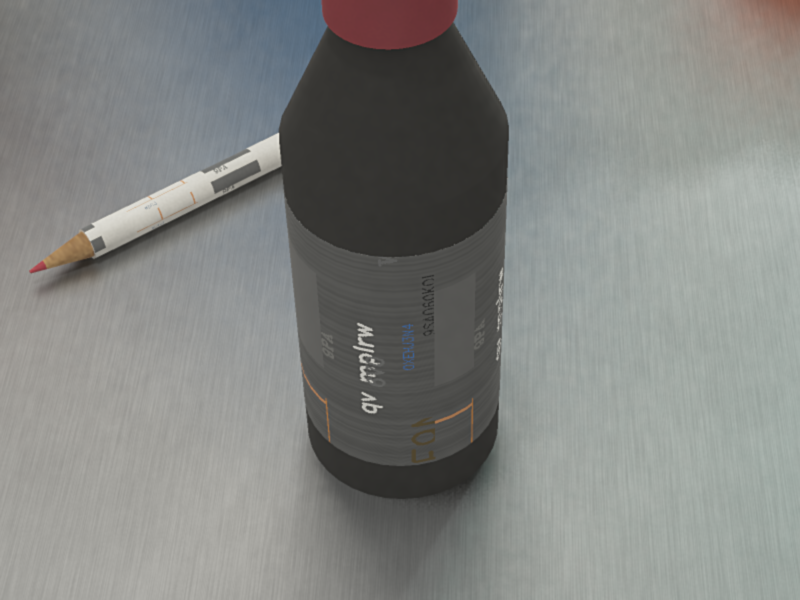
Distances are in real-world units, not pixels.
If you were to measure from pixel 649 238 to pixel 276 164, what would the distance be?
0.124m

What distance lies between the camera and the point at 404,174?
1.177 feet

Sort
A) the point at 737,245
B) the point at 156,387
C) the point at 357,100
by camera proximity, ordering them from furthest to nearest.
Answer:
the point at 737,245
the point at 156,387
the point at 357,100

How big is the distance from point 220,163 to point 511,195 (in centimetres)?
9.5

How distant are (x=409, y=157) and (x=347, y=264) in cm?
3.4

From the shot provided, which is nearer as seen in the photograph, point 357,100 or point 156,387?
point 357,100

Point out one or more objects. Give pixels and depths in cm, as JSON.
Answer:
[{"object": "pen", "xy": [167, 204], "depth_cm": 51.2}]

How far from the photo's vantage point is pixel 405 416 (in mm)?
416

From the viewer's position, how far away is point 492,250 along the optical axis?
390 millimetres

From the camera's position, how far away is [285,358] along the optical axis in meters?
0.478

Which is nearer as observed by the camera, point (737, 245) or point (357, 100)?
point (357, 100)

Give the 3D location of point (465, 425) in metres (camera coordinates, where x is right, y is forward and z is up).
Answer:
(0.017, 0.428, -0.033)

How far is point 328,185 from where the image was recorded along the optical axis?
1.195 ft

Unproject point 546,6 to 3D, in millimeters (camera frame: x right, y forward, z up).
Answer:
(54, 593, 108)

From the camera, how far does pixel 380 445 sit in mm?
425

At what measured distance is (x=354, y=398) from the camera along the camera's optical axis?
1.360 ft

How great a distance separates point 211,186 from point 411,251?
0.529ft

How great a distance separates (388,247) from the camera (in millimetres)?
371
